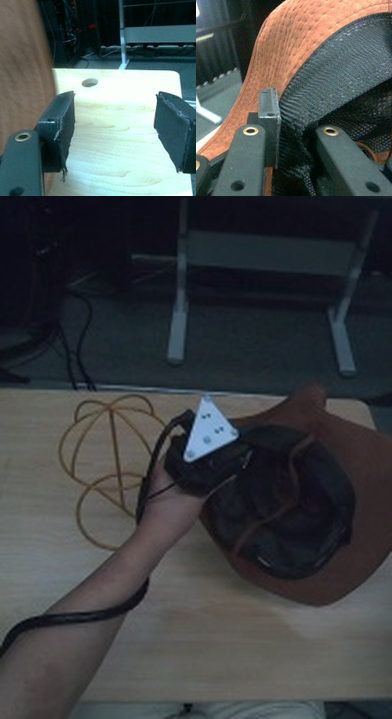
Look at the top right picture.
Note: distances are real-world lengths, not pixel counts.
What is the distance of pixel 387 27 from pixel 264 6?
129.9 cm

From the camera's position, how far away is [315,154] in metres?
0.081

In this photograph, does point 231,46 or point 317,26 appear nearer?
point 317,26

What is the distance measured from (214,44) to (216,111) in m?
0.956

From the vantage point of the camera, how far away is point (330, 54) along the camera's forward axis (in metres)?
0.088

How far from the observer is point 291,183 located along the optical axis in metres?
0.086

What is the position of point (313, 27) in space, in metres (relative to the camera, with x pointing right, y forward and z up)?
(0.010, 0.100, 0.038)

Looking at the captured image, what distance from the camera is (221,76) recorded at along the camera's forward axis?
7.723ft

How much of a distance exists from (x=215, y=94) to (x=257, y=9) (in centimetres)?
117.6

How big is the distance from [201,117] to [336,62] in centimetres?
177.8

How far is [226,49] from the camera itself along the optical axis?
228.4cm

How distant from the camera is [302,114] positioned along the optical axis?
82 millimetres

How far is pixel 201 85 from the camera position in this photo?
217.4cm

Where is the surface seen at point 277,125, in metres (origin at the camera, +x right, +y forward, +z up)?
(-0.007, 0.081, -0.012)

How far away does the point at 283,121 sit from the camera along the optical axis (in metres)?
0.085

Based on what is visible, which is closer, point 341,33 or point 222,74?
point 341,33

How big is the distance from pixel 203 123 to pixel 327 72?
1674 millimetres

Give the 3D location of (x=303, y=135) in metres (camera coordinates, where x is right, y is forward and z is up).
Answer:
(0.004, 0.083, -0.017)

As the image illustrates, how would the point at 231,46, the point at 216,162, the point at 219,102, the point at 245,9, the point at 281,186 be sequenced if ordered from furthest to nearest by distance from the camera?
the point at 231,46 → the point at 219,102 → the point at 245,9 → the point at 281,186 → the point at 216,162

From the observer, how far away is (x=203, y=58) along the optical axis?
2074mm

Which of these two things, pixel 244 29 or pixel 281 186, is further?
pixel 244 29

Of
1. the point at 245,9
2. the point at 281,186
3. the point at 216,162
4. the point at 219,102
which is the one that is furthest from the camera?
the point at 219,102

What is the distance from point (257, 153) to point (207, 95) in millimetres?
2159
